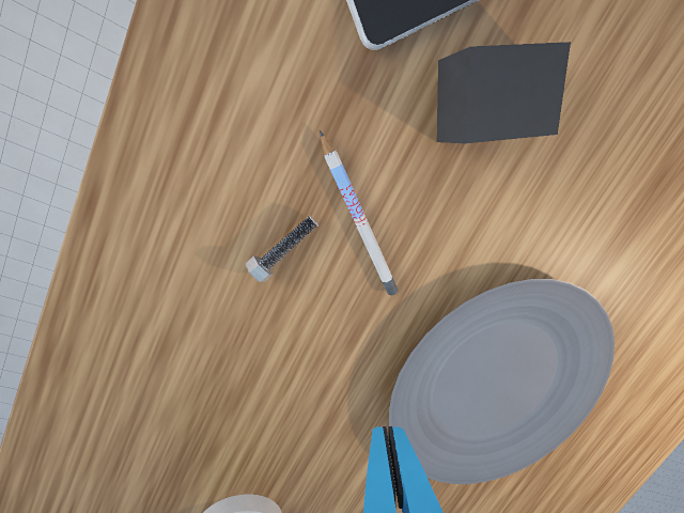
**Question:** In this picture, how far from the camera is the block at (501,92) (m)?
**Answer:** Depth: 0.222 m.

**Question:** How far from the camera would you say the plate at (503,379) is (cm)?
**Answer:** Depth: 36.7 cm.

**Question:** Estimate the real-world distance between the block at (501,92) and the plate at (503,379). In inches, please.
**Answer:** About 11.5 in, straight-line.

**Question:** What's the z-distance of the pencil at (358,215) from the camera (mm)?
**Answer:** It's 264 mm away.

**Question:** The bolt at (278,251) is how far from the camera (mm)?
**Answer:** Estimated at 257 mm.

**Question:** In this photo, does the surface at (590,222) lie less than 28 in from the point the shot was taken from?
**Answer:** yes

